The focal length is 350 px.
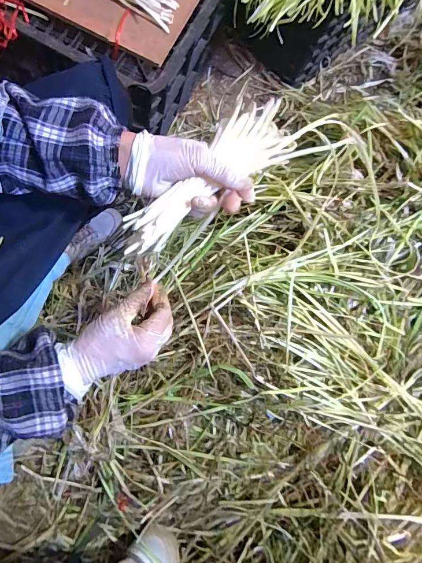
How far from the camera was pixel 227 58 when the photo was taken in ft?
2.77

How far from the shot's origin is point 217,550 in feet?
2.17

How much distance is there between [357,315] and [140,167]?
1.301 ft

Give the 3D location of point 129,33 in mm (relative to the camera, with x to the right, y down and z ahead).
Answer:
(-129, -389, 484)

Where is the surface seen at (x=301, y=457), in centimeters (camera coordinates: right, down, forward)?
(12.7, 26.2, 62.2)

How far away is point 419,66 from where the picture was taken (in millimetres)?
856

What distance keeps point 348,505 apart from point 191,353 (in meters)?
0.32

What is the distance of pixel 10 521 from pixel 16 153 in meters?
0.69

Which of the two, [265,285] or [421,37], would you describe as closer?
[265,285]

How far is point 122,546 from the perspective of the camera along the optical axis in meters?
0.69

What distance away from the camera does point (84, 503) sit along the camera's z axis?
0.68 meters

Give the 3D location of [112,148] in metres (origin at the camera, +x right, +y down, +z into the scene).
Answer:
(-0.099, -0.133, 0.318)

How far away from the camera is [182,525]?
0.66 metres

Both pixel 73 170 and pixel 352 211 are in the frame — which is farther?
pixel 352 211

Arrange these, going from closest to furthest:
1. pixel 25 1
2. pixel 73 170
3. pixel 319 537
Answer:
pixel 73 170, pixel 25 1, pixel 319 537

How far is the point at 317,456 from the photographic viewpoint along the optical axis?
0.62 metres

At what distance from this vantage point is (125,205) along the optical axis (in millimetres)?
744

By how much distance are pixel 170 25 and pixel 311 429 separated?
0.66m

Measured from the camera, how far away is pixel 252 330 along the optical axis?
567 millimetres

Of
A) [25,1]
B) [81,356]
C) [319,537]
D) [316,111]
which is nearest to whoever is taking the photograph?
[81,356]

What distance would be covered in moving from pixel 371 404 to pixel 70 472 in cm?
53.8

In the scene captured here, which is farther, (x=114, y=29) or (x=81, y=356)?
(x=114, y=29)

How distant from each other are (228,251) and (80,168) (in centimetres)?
34.8
